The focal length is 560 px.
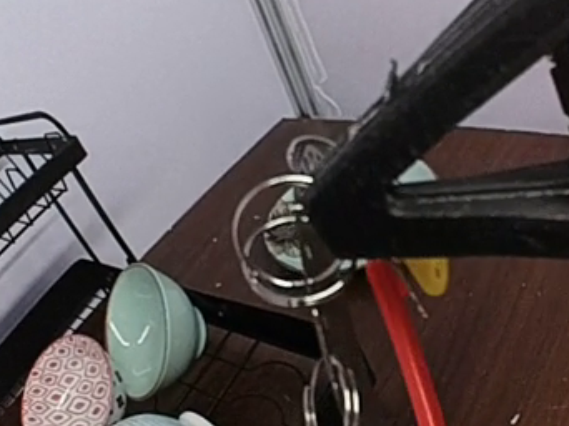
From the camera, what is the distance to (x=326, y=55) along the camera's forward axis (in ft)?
2.76

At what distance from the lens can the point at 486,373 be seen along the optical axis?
39.9cm

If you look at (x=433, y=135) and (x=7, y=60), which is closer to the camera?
(x=433, y=135)

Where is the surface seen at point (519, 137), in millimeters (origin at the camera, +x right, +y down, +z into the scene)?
(277, -92, 618)

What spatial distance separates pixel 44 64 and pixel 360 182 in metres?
0.61

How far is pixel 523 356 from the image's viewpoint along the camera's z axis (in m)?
0.40

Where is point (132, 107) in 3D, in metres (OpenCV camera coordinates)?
(-0.198, -0.135, 0.698)

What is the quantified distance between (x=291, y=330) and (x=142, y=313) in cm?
14.6

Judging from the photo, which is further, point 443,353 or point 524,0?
point 443,353

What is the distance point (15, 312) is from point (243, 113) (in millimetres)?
431

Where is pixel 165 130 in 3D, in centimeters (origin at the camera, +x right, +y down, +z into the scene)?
(-16.1, -11.0, 74.2)

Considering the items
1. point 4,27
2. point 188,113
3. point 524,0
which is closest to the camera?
point 524,0

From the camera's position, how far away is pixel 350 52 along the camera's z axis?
31.72 inches

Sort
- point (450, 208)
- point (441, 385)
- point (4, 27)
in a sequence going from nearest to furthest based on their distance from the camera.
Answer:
point (450, 208)
point (441, 385)
point (4, 27)

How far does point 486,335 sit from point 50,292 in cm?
47.7

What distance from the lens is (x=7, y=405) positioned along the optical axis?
1.871ft

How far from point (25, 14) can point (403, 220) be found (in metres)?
0.62

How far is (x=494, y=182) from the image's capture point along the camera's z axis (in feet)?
0.35

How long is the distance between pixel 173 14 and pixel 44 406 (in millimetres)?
512

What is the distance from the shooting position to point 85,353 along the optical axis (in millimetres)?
487

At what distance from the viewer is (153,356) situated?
1.565ft

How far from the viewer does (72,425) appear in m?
0.48

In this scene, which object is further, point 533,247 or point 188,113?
point 188,113
